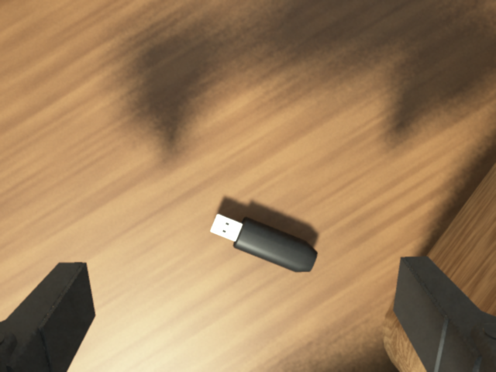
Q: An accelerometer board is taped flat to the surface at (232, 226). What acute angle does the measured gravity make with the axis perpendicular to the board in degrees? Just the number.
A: 1
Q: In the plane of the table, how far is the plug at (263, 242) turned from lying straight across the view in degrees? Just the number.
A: 22
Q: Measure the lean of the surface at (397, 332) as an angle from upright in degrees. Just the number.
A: 0
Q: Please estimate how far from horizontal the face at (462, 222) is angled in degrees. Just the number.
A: 90
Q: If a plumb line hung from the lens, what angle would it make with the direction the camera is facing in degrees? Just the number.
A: 4
